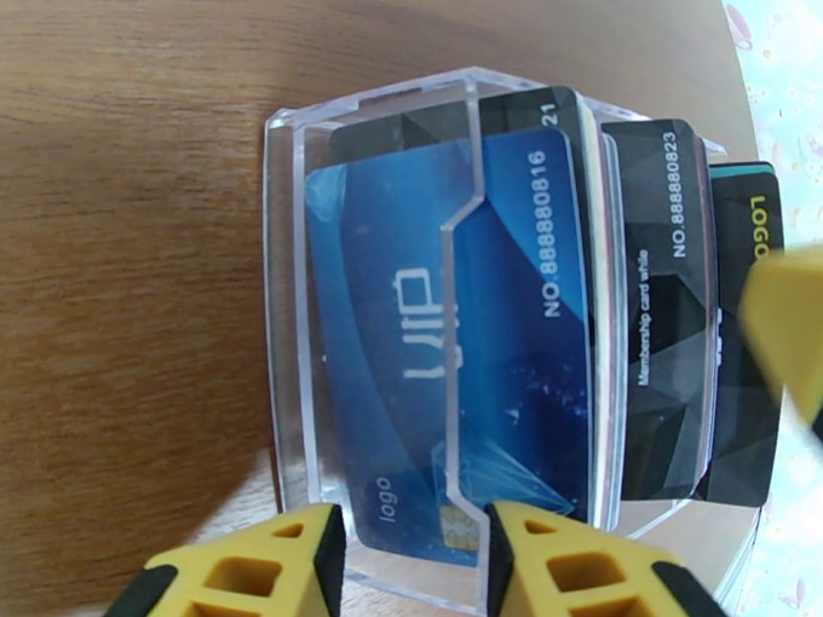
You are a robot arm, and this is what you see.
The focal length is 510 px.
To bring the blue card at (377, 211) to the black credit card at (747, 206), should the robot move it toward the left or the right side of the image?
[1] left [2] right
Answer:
[2]
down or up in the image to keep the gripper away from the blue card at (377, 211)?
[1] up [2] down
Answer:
[2]
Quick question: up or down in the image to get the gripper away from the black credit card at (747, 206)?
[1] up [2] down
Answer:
[2]
